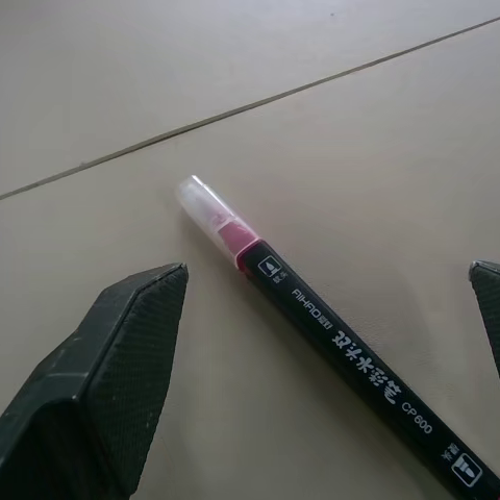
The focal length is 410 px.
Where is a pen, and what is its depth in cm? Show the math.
Position in the image: (366, 374)
Edge pixels: (329, 363), (357, 335)
Span in the image = √((357 - 329)² + (363 - 335)²) = 40 px
Physical span ≈ 1.0 cm
Distance = focal length × physical span / span in the image = 410 × 1.0 / 40 = 10.2 cm
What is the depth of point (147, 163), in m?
0.147
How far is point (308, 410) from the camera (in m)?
0.107
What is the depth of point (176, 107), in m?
0.161
